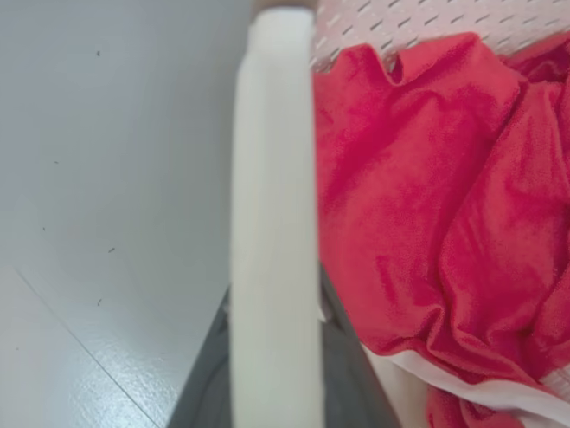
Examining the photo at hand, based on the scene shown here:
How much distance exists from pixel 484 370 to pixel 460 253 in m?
0.048

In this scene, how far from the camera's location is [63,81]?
187mm

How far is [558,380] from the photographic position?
6.58 inches

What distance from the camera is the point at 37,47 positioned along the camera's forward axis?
0.184 m

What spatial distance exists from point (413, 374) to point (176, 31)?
0.191 m

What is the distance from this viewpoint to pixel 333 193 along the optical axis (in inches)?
7.45

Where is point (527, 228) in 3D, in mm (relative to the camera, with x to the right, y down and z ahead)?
(100, 6, 174)

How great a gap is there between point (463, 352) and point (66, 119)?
20.1cm

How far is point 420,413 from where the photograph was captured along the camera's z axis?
0.606 feet

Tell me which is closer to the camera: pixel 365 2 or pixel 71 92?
pixel 365 2

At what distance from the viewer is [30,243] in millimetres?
189

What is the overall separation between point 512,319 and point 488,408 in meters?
0.038

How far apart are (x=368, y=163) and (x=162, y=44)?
11.1 cm

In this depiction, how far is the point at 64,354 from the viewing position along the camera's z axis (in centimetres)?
19.3

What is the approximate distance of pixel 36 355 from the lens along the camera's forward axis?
0.190 m

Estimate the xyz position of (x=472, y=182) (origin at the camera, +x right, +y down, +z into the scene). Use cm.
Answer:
(8.4, -1.4, 18.9)

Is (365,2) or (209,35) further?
(209,35)

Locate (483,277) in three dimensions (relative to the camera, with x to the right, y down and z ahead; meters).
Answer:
(0.085, 0.027, 0.180)

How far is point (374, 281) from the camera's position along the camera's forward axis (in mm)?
188

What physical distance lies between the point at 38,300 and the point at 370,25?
186 mm
